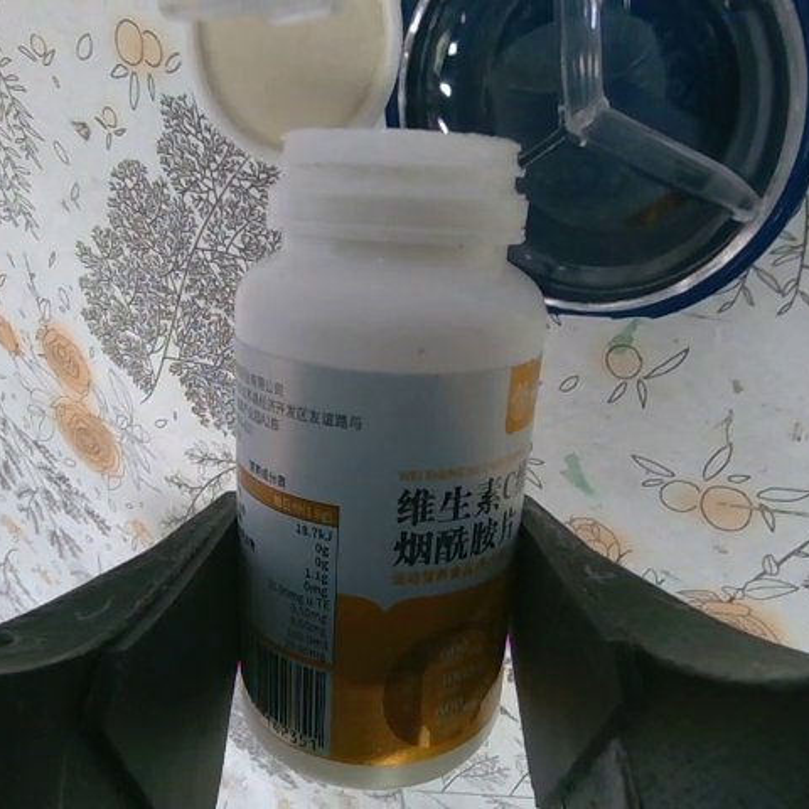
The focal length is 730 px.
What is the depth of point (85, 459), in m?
0.327
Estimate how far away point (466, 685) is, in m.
0.118
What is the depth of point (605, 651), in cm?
7.8
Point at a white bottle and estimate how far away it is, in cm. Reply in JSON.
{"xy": [391, 312], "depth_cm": 9.6}
